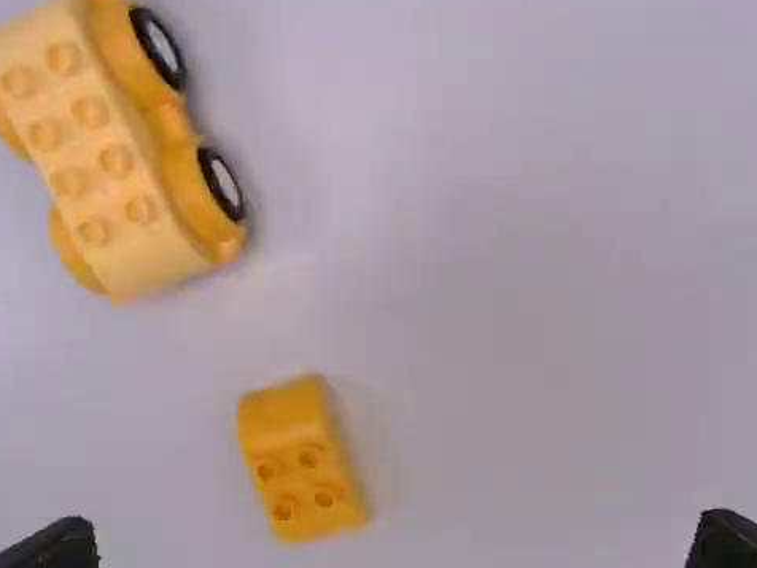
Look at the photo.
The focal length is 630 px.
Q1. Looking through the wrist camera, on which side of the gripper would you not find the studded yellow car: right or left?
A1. right

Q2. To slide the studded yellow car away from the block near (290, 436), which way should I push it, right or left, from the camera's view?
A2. left

